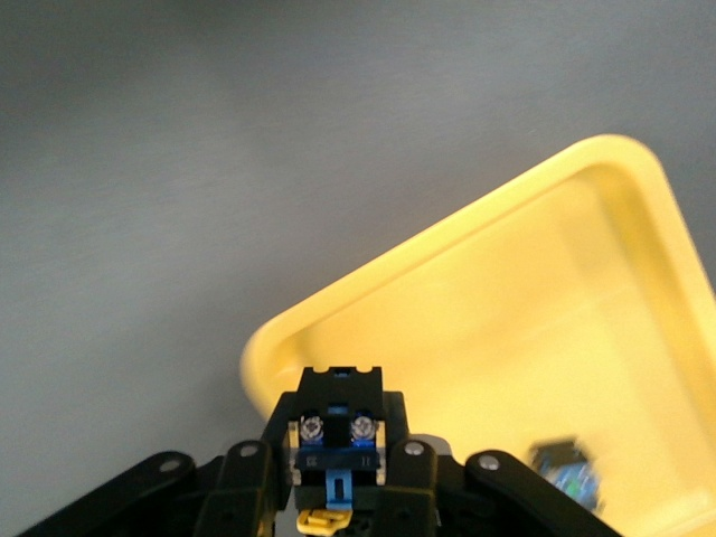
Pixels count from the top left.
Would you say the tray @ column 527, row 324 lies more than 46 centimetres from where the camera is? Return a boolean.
false
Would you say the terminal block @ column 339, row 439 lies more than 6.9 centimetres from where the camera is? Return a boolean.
true
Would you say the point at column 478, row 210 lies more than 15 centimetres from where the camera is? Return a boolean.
true
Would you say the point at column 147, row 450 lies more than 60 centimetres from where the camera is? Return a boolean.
false
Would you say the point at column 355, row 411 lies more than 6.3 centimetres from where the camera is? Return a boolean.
true
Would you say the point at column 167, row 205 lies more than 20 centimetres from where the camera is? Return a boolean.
true
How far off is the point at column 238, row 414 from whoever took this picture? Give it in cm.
30.8 centimetres
